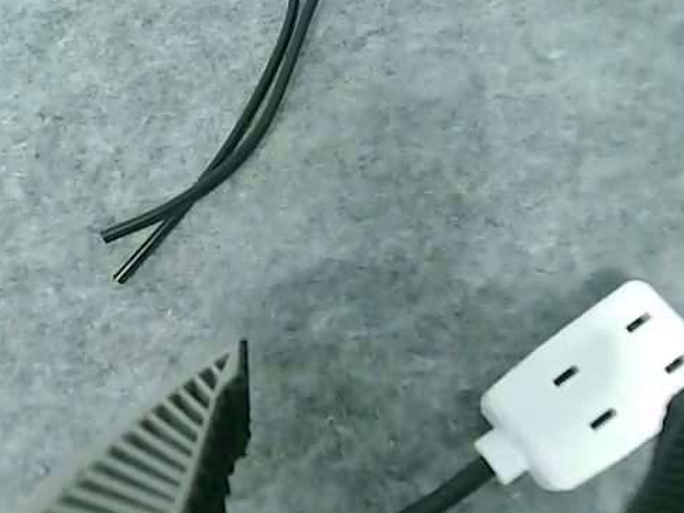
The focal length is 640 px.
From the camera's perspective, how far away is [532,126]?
0.200 meters

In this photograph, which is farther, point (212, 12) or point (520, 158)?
point (212, 12)

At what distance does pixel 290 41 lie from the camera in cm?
21.1

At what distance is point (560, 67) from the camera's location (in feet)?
0.677

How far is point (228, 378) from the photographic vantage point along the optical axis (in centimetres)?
10.9

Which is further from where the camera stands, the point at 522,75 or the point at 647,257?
the point at 522,75

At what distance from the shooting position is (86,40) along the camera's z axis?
0.224 metres

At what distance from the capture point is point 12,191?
20.5 cm

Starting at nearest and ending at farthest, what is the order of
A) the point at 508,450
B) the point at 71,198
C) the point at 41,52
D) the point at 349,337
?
the point at 508,450
the point at 349,337
the point at 71,198
the point at 41,52

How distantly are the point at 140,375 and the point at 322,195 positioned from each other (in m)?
0.076

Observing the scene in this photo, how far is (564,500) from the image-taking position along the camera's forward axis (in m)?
0.163

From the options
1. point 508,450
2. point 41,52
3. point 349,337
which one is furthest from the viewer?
point 41,52

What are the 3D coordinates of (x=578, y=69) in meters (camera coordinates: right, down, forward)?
(0.074, -0.059, 0.206)

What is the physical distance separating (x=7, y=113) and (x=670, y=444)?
21.7 cm

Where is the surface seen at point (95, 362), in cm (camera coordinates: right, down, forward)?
(-7.2, 3.1, 18.2)

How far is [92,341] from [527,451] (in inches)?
4.84

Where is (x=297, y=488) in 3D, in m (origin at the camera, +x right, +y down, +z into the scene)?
(-0.012, 0.061, 0.167)

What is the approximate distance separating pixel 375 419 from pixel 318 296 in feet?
0.125

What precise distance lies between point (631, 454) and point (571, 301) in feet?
0.135

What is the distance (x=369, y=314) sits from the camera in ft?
0.599

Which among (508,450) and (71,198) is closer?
(508,450)

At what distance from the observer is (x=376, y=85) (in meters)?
0.209

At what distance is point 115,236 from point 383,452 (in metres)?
0.102
